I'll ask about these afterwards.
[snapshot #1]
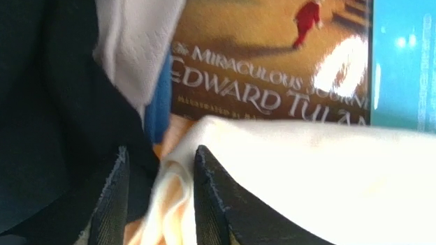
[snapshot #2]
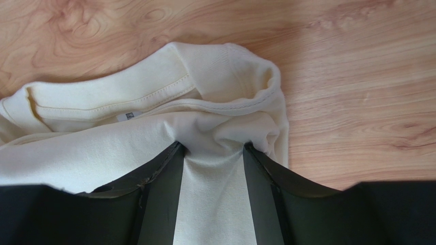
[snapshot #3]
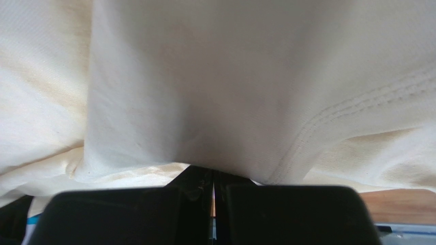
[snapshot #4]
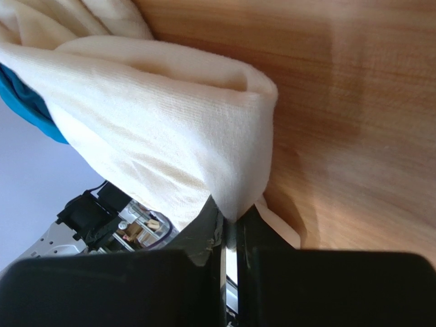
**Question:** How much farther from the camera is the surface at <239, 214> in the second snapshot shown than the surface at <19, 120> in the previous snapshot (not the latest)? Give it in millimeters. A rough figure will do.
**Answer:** 37mm

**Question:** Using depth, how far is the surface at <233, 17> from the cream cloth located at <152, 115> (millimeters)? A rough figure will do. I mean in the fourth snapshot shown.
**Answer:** 44mm

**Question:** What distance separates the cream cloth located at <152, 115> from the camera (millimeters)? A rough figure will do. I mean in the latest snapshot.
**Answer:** 106mm

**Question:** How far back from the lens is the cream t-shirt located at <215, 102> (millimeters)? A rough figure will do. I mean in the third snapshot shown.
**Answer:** 98mm

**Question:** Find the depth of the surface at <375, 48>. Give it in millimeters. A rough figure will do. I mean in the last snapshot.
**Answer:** 61mm

